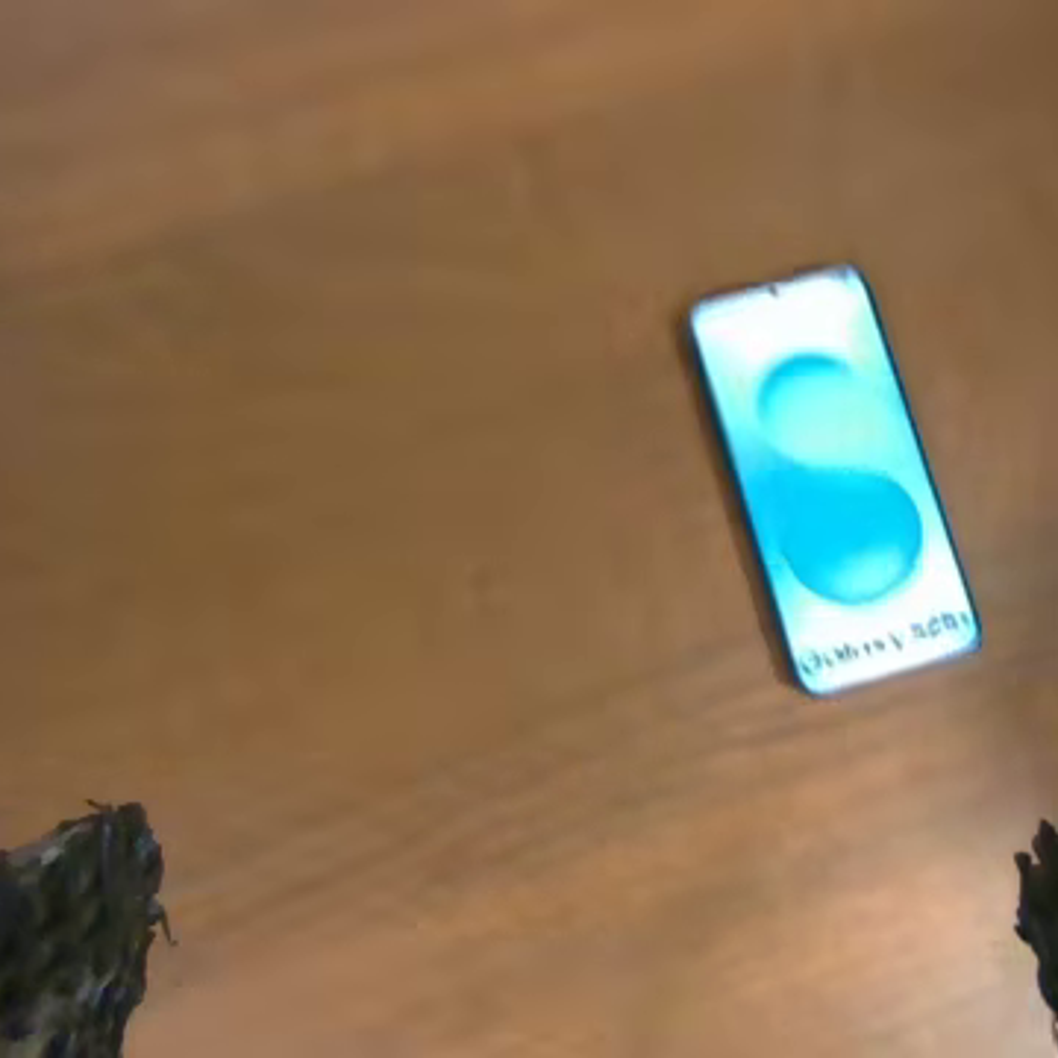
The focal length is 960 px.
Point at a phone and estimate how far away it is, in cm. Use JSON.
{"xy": [856, 556], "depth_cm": 36.9}
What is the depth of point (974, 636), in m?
0.37
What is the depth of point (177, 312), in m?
0.37
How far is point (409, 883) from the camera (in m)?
0.34
